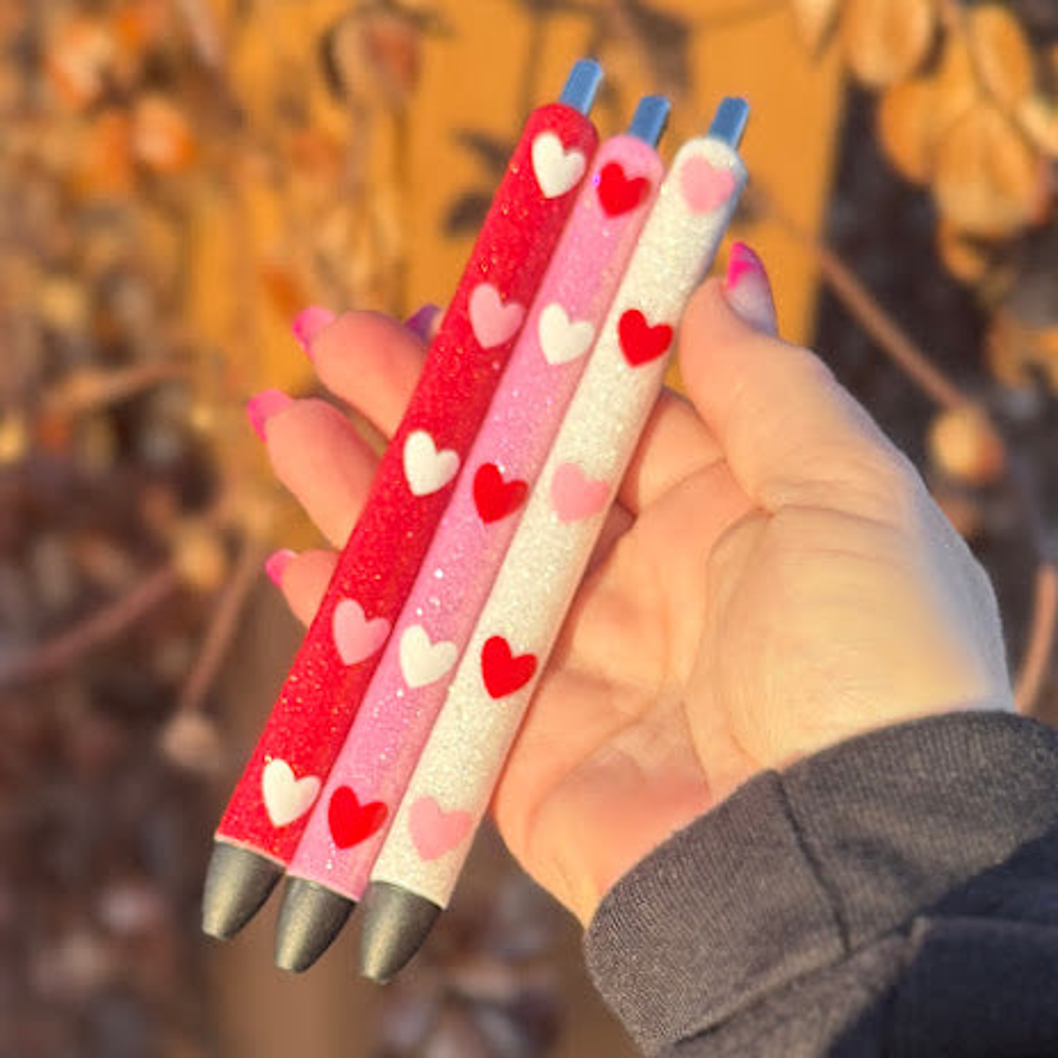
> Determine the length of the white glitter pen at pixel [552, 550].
5.5 in.
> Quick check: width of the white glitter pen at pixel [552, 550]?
0.4 in.
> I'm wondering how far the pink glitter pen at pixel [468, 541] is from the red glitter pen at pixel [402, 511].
0.4 in.
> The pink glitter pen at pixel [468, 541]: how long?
5.5 in.
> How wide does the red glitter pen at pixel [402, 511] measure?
0.4 in.
